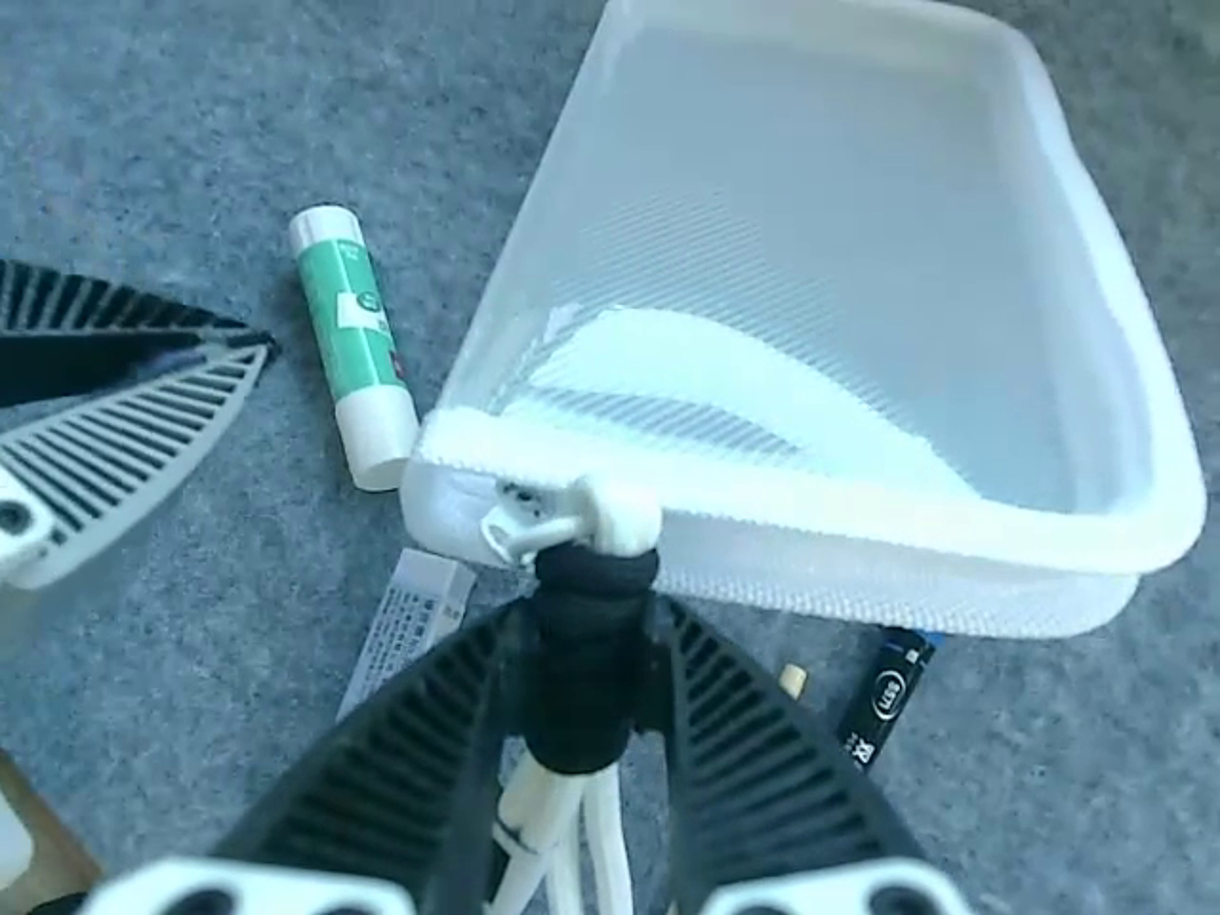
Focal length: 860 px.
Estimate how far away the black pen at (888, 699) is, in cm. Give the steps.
Physical size ~ 1.1 cm
Edge pixels: (860, 685), (904, 707)
Apparent size = sqrt((904 - 860)**2 + (707 - 685)**2) = 49 px
Distance = focal length * physical size / apparent size = 860 * 1.1 / 49 = 19.3 cm
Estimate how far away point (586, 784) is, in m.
0.127
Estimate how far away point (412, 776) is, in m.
0.090
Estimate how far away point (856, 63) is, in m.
0.267
